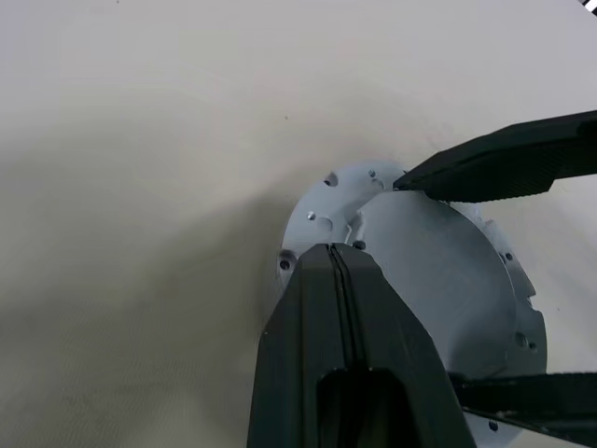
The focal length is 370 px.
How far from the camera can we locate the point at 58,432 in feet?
0.294

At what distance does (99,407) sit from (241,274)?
0.054m

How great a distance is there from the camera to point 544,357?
0.117 meters

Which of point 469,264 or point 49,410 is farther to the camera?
point 469,264

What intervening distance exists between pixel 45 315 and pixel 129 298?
0.021 metres

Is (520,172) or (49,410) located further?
(520,172)

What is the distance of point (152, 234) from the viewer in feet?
0.393

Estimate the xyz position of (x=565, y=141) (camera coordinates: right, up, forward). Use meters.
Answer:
(0.082, 0.026, 0.110)

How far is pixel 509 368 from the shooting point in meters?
0.110

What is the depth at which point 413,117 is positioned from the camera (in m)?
0.193

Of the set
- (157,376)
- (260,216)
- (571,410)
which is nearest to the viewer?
(571,410)

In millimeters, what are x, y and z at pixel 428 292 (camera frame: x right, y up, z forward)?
(40, -20, 110)

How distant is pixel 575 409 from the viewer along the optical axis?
7.9 centimetres

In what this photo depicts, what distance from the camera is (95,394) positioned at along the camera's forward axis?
0.314 ft

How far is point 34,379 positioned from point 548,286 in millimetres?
206

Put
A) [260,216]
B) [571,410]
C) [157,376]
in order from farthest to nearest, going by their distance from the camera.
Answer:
[260,216] → [157,376] → [571,410]

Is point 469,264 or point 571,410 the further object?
point 469,264

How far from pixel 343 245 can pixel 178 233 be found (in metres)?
0.057

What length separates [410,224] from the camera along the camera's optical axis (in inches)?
4.72

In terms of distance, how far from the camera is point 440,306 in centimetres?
11.0

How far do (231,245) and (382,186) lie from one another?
5.7cm

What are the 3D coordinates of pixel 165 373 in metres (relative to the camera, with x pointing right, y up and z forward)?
(-0.037, -0.042, 0.104)

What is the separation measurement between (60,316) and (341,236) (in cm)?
8.4
